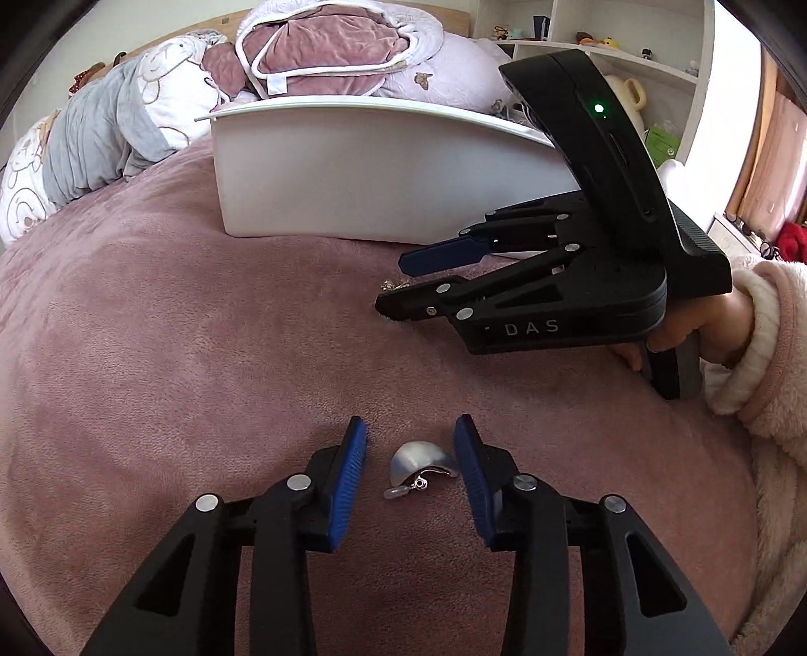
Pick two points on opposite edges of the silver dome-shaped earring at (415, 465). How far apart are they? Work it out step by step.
True span: about 2.3 cm
Opposite edges: (389, 474), (451, 455)
Apparent span = sqrt((451 - 389)^2 + (474 - 455)^2) = 65 px
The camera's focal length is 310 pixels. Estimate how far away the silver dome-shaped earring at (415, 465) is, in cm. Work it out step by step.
Depth = focal length * true span / apparent span = 310 * 2.3 / 65 = 11.0 cm
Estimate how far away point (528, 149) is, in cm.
15.4
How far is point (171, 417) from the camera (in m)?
0.09
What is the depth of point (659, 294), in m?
0.08
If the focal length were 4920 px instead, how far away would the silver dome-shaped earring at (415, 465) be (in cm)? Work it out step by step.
Depth = focal length * true span / apparent span = 4920 * 2.3 / 65 = 174.1 cm
